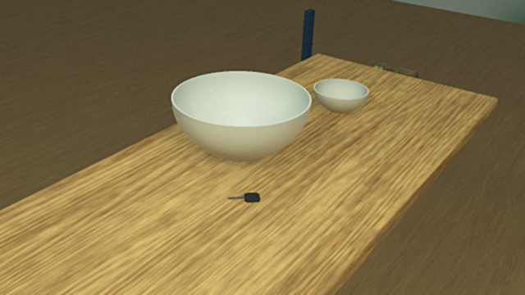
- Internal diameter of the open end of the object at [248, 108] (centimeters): 25.1 centimeters
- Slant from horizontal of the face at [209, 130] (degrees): 83°
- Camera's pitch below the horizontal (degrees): 28°
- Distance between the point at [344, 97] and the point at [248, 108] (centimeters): 26.5 centimeters
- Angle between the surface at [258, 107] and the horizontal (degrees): 50°
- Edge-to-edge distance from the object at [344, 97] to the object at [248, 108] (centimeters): 11.9 centimeters
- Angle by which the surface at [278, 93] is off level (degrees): 71°
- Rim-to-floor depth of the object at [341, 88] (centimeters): 4.3 centimeters
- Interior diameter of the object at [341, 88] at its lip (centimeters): 11.6 centimeters
